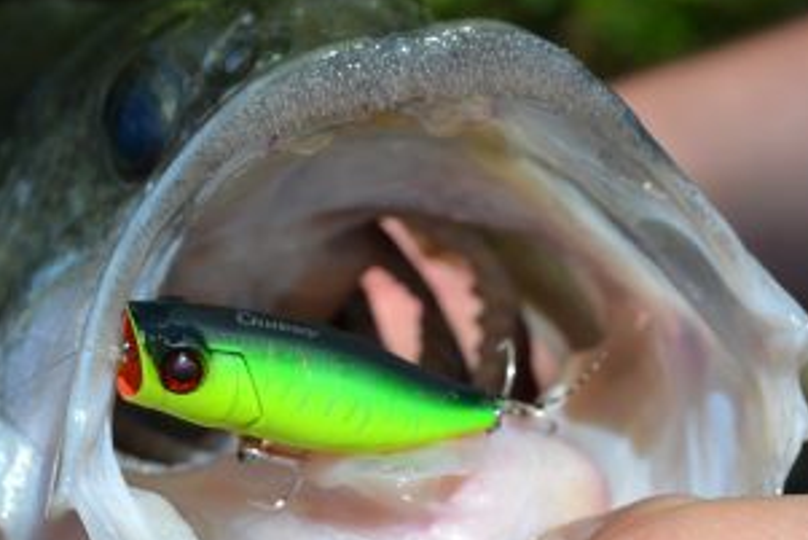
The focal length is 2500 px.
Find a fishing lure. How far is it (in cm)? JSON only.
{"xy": [293, 382], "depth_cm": 31.7}
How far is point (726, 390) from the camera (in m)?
0.337
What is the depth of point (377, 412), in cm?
32.5
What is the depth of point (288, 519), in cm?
34.2
